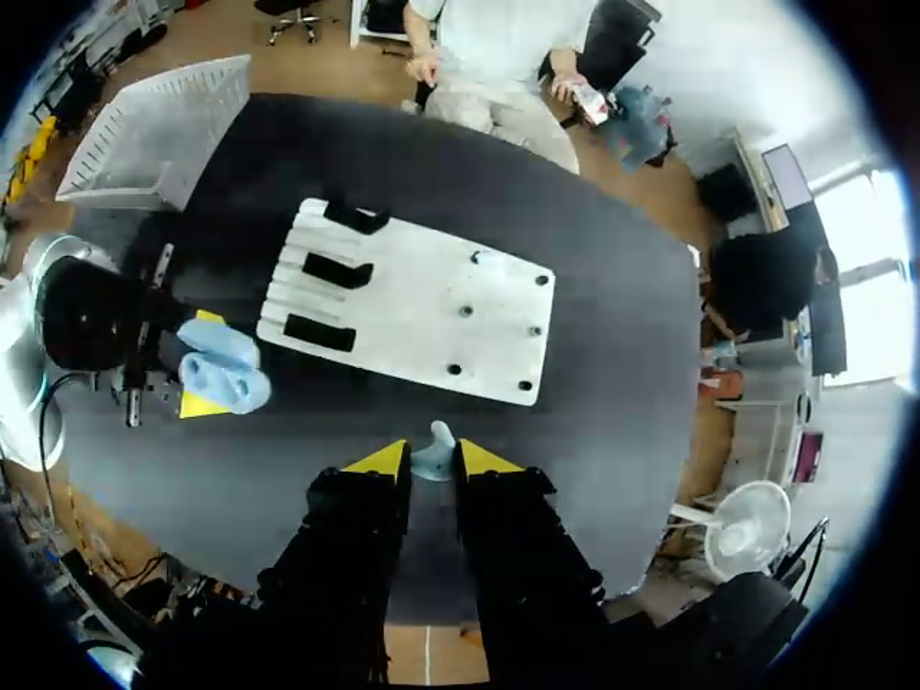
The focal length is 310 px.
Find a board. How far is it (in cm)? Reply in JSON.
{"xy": [430, 311], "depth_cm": 30.3}
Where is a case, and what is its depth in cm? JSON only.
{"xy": [224, 370], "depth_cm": 12.4}
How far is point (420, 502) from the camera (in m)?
0.284
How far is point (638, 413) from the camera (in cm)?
36.3
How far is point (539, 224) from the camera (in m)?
0.355
